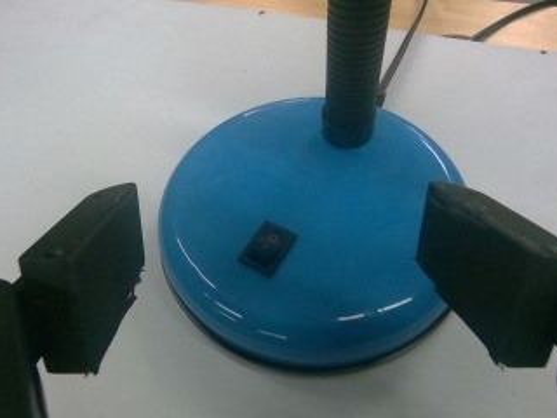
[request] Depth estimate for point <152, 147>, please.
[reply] Point <152, 147> sits about 0.227 meters away.
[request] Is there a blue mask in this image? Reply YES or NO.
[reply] NO
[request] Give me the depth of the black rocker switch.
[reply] 0.150 meters or so.
